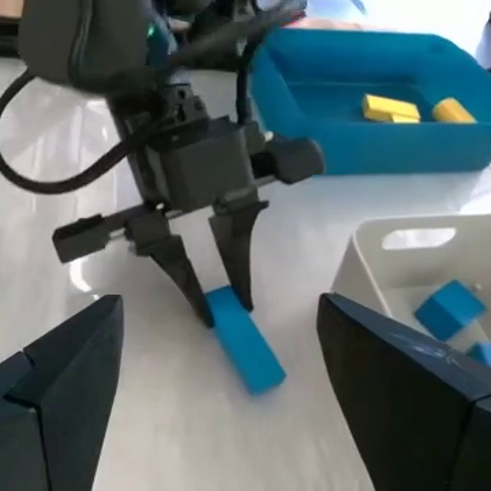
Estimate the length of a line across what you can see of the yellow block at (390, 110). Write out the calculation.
True span ≈ 6.4 cm
Edge pixels: (364, 105), (418, 116)
Apparent span = √((418 − 364)² + (116 − 105)²) = 55 px
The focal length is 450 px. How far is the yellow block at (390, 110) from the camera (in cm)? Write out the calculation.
Distance = focal length × true span / apparent span = 450 × 6.4 / 55 = 52.4 cm
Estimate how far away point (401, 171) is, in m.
0.447
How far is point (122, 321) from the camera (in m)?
0.103
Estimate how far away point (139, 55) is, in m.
0.198
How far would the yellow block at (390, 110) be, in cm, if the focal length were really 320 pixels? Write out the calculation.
Distance = focal length × true span / apparent span = 320 × 6.4 / 55 = 37.2 cm
